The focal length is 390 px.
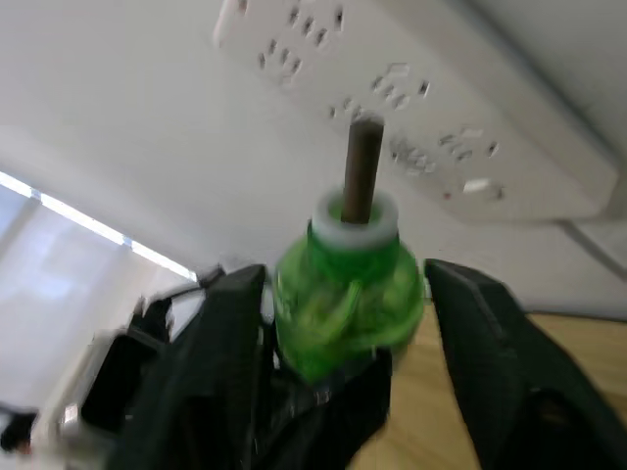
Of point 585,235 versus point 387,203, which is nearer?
point 387,203

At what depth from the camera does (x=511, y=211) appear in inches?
8.86

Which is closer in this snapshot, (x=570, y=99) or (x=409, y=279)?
(x=409, y=279)

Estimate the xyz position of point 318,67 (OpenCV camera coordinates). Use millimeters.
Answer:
(2, -79, 174)

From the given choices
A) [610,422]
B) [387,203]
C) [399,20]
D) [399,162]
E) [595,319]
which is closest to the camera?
[610,422]

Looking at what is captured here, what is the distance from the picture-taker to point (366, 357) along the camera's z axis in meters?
0.094

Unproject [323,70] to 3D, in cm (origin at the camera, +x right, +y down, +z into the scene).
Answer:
(0.4, -7.7, 17.5)

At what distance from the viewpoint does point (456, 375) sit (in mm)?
81

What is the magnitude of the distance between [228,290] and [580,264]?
0.304 meters

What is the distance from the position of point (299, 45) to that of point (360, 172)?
10.9 centimetres

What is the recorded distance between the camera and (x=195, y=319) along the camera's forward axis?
0.073m

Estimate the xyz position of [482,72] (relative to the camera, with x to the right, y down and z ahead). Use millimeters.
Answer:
(66, -65, 147)

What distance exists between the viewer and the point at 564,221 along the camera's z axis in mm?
244

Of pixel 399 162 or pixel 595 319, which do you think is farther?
pixel 595 319

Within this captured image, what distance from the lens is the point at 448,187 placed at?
23.0 centimetres

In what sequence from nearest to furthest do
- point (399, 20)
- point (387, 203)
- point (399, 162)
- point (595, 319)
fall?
point (387, 203)
point (399, 20)
point (399, 162)
point (595, 319)

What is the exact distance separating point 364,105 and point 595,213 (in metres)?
0.131

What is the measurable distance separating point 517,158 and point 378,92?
0.073 metres

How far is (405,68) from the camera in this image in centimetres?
15.5

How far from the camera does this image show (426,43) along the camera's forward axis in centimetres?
14.2

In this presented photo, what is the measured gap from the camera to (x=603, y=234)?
243 mm

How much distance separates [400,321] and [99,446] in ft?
0.363

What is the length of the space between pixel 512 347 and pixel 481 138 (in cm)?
13.7
